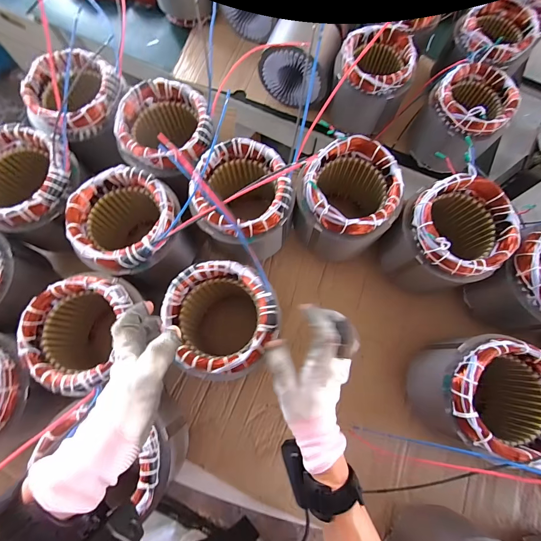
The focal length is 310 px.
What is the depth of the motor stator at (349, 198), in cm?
50.4
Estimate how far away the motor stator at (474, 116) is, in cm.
64.1
